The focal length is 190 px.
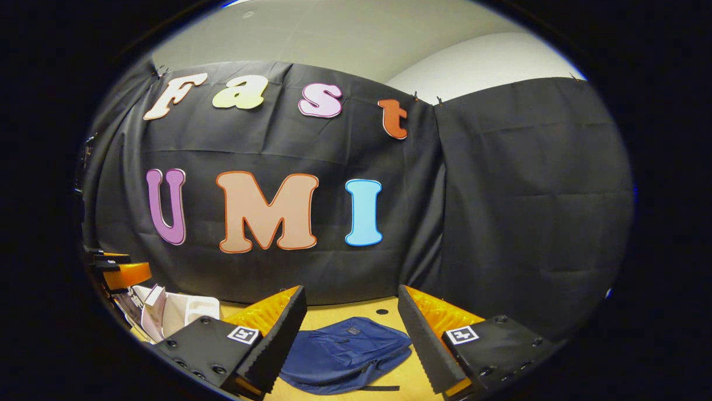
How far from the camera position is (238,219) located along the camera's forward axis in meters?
0.53

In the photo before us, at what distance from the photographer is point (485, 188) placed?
758mm

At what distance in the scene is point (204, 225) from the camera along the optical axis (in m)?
0.47

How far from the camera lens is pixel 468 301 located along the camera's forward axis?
2.318ft

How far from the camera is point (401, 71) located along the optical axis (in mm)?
1597

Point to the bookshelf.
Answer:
(186, 310)

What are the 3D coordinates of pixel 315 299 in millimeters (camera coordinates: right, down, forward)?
(-172, 467, 667)

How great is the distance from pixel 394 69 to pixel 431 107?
1118mm

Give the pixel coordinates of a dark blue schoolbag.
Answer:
[346,354]

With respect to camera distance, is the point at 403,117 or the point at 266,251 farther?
the point at 403,117

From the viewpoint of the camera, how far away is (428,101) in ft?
4.04

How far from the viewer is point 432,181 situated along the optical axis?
3.007 ft

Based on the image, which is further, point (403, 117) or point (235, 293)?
point (403, 117)

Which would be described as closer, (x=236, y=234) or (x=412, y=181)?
(x=236, y=234)

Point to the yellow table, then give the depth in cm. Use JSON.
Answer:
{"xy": [332, 313], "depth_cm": 64.1}

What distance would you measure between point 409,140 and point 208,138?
0.93 m

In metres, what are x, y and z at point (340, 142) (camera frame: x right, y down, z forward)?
(-0.061, -0.266, 0.720)

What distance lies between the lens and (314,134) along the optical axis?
0.67 metres

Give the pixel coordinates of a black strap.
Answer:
(378, 388)

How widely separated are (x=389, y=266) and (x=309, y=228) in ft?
1.38

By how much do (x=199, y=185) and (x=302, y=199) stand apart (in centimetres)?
38.8
